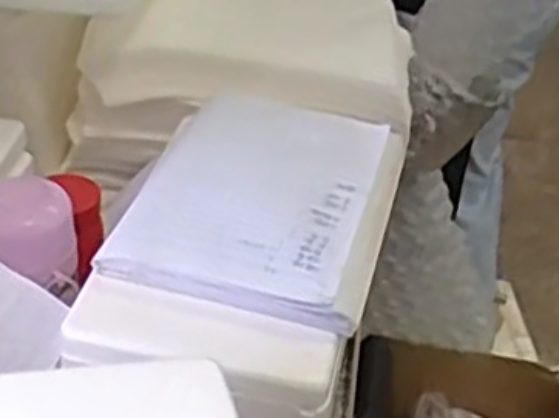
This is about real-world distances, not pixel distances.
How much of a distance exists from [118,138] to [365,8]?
0.262 m

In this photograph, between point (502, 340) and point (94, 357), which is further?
point (502, 340)

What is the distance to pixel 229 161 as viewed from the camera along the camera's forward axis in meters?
0.620

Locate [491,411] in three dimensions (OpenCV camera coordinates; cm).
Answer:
(28.2, 26.9, 131.6)

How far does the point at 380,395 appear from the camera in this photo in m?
1.310

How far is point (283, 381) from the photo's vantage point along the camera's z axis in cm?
50.7

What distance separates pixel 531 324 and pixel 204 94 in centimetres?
135.3

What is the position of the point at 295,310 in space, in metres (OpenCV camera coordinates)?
(0.009, 0.055, 0.532)

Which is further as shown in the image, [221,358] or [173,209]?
[173,209]

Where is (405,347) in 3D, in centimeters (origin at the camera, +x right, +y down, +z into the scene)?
(16.5, 18.3, 129.9)

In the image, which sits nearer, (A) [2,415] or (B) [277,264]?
(A) [2,415]

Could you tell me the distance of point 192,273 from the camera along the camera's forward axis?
0.545 m

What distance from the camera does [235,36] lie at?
0.966 m

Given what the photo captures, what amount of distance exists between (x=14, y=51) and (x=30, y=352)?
31.8 centimetres

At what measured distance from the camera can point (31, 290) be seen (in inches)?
21.51

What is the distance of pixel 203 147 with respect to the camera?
0.625 meters

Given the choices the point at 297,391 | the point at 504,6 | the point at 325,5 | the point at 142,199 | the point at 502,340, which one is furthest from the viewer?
the point at 502,340

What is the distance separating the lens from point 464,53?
1121mm

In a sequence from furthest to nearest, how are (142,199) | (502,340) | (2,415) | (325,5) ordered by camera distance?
(502,340) > (325,5) > (142,199) > (2,415)

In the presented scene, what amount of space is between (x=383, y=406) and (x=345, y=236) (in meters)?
0.776

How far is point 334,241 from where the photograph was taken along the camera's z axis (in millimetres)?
581

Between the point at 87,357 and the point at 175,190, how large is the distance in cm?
12.4

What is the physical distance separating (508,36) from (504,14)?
1.11 inches
